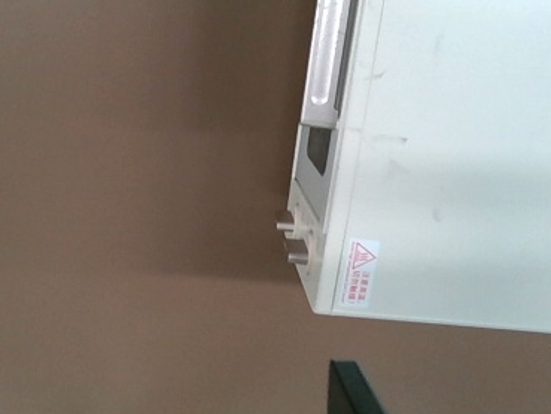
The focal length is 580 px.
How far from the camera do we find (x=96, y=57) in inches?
21.90

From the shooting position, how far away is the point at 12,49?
541 mm

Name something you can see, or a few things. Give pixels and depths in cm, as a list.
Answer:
- handle (332, 29): 39.8 cm

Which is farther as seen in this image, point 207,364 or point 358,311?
point 207,364

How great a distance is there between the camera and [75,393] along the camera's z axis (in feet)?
2.230

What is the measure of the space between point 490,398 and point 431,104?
48.9cm

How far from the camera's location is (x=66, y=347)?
65.8 centimetres

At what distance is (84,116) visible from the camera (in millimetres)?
574

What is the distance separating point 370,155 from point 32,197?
375mm

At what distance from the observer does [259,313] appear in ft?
2.224

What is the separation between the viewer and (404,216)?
43.3cm

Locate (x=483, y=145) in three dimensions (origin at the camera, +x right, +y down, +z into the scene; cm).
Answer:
(14.5, -4.5, 42.3)

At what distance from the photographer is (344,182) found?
0.418m

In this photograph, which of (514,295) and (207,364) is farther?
(207,364)

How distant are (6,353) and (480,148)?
1.818 ft

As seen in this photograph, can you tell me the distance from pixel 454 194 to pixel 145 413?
1.548 feet

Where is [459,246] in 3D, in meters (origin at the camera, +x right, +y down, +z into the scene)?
(0.134, 0.028, 0.447)

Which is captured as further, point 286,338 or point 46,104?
point 286,338
